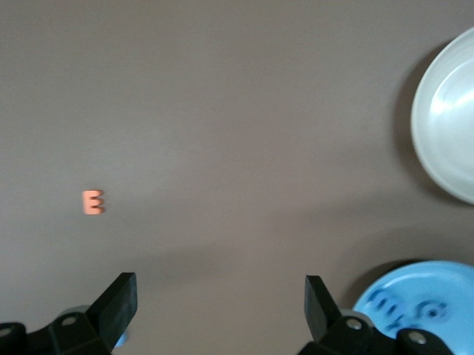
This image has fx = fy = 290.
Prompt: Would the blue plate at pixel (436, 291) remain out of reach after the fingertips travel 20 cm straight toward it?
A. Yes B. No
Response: A.

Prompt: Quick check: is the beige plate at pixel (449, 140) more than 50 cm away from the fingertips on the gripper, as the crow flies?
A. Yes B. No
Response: B.

